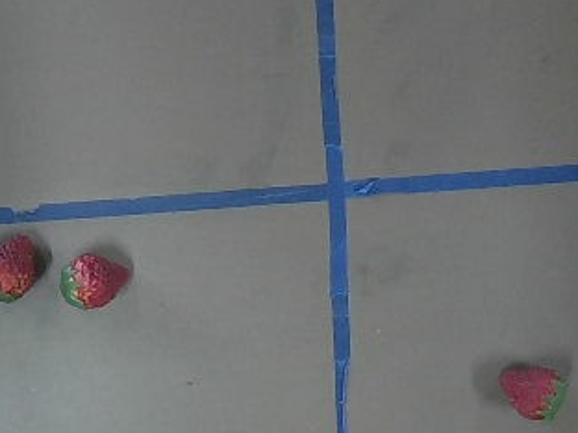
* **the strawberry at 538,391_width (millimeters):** 32
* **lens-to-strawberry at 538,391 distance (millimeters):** 491
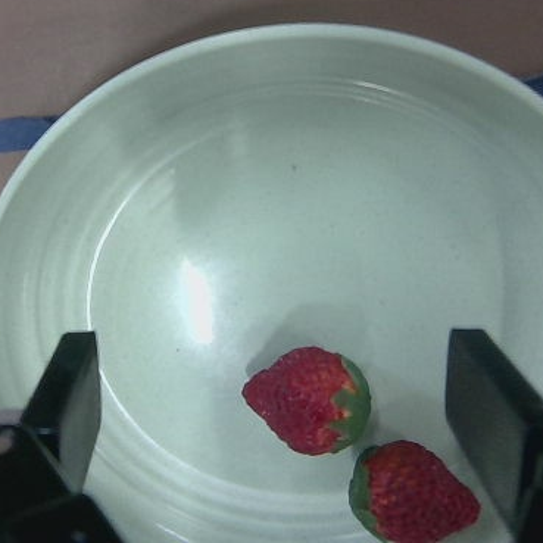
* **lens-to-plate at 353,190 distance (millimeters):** 203
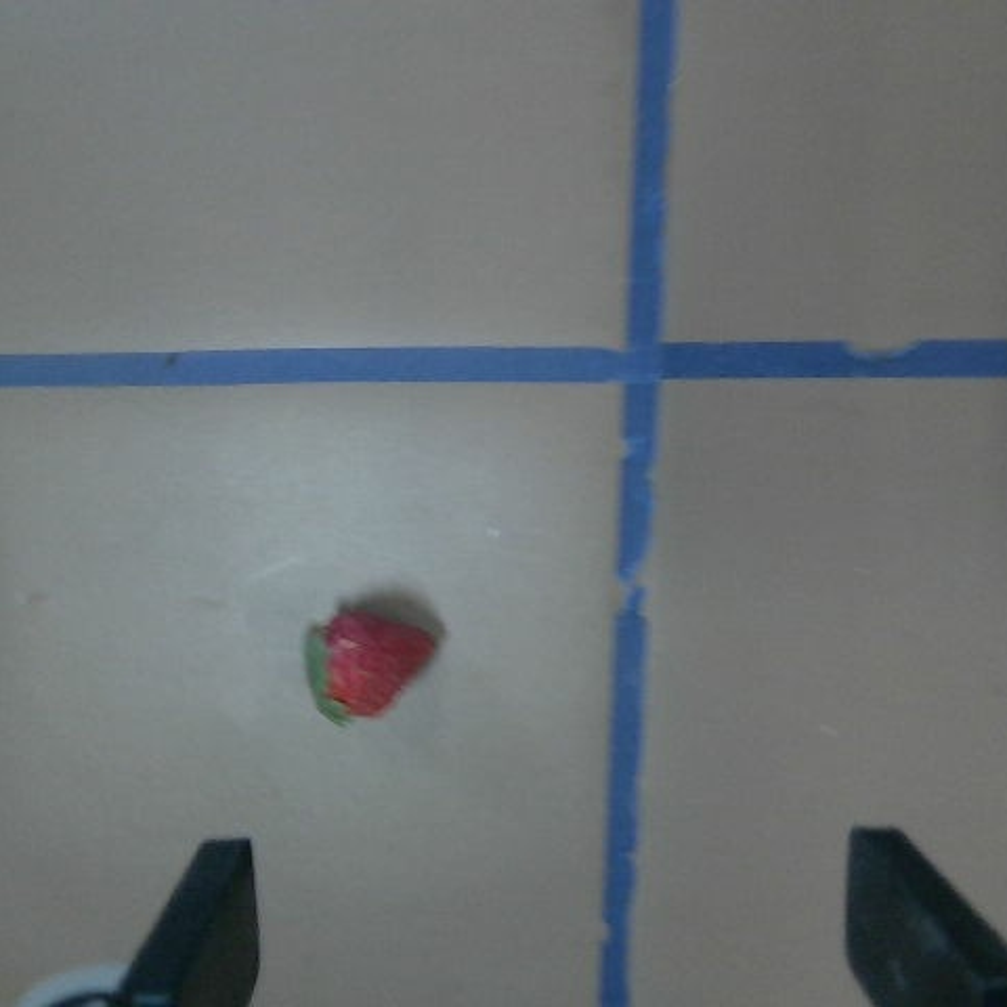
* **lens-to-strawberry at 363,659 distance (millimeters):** 278
